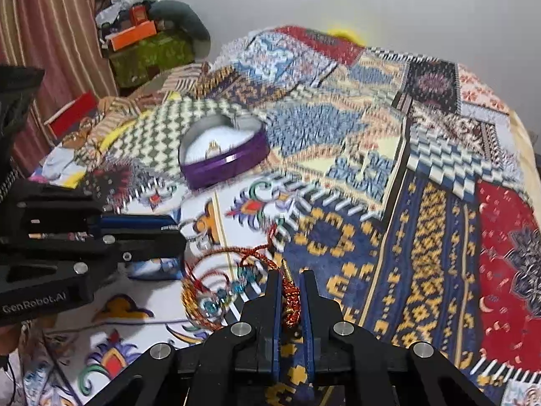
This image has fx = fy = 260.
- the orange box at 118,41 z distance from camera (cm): 100.3
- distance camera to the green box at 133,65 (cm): 121.8
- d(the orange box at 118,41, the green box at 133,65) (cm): 22.6
